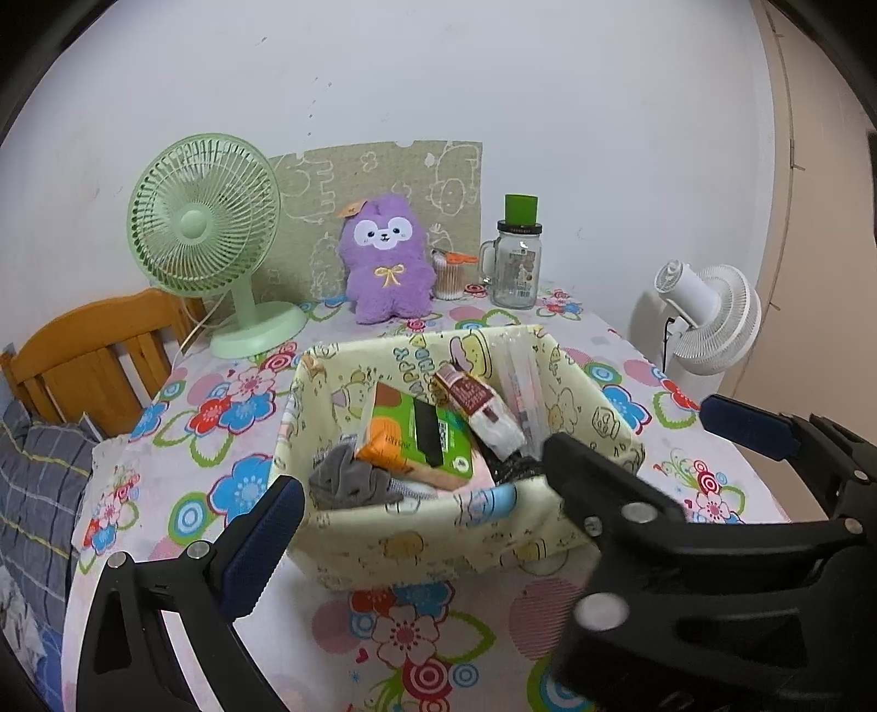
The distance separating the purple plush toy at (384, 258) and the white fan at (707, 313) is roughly 68.9 centimeters.
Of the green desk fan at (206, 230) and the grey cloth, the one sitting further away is the green desk fan.
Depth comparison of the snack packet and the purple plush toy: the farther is the purple plush toy.
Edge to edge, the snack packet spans 2.4 centimeters.
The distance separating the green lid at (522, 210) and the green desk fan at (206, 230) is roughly 43.4 centimeters.
